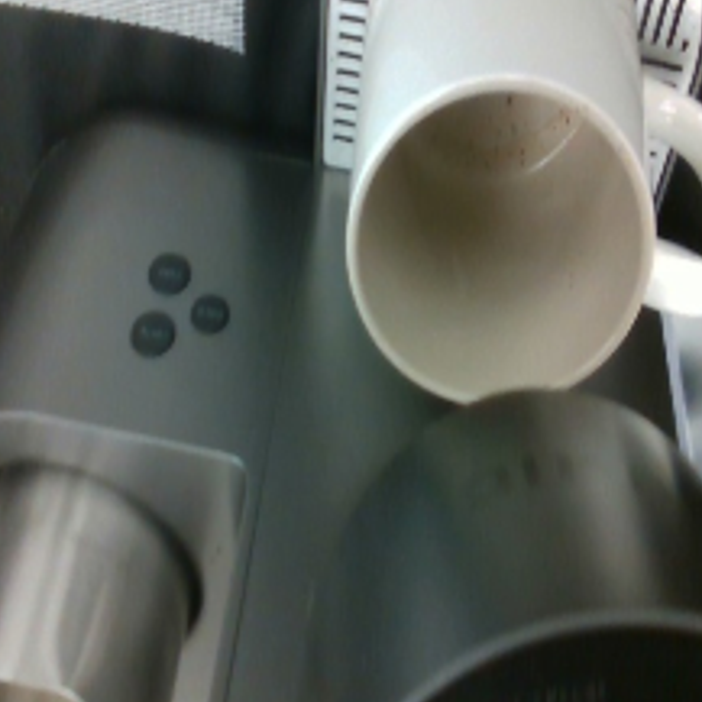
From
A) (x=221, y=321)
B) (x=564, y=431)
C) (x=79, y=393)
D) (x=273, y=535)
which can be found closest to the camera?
(x=564, y=431)

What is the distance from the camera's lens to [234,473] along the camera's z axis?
0.924 feet

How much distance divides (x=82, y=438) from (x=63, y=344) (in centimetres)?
2.8

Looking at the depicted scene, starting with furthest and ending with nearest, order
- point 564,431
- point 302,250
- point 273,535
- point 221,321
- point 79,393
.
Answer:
point 302,250 → point 221,321 → point 79,393 → point 273,535 → point 564,431

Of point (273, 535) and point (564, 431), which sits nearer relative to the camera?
point (564, 431)

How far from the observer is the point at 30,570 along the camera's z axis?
0.933 ft

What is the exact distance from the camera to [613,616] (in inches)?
4.32

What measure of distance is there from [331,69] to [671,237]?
159 mm

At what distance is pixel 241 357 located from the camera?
0.301 m

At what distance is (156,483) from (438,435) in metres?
0.165

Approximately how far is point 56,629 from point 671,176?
0.882 feet

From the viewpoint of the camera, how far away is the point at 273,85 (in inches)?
14.23

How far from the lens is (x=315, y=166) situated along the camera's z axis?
35.5 cm

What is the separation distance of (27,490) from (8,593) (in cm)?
2.9

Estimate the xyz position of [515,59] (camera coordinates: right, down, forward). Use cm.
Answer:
(4.6, -5.4, 22.0)

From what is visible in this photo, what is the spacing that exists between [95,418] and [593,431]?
0.633 ft

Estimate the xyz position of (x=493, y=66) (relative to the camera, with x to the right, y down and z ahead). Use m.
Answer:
(0.039, -0.053, 0.220)

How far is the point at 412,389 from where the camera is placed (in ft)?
0.976

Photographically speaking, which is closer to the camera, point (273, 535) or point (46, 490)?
point (273, 535)

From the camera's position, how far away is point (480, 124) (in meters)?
0.321

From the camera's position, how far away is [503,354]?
0.288m

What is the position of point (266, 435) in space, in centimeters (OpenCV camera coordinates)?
(-3.0, 2.0, 28.5)

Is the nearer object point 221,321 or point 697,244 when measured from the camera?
point 221,321
